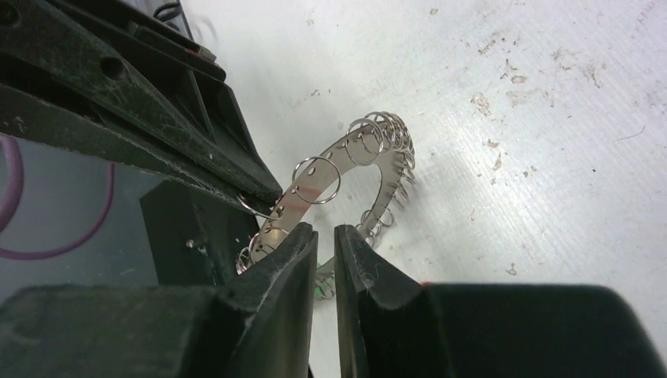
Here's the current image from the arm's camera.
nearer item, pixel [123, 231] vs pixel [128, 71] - Pixel [128, 71].
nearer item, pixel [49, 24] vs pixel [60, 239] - Pixel [49, 24].
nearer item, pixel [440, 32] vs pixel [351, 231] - Pixel [351, 231].
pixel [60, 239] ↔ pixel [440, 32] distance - 522 millimeters.
